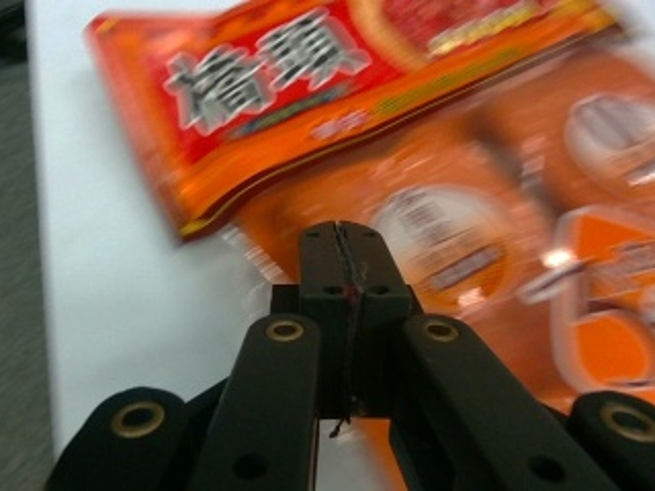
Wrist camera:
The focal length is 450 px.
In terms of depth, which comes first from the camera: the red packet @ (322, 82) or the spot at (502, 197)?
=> The spot at (502, 197).
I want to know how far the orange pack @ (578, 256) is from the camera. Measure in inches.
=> About 4.4 in.
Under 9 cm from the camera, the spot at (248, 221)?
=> No.
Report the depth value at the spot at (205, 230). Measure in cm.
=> About 12.6 cm.
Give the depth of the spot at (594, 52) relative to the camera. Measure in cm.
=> About 15.6 cm.
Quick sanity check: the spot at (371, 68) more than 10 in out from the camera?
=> No.
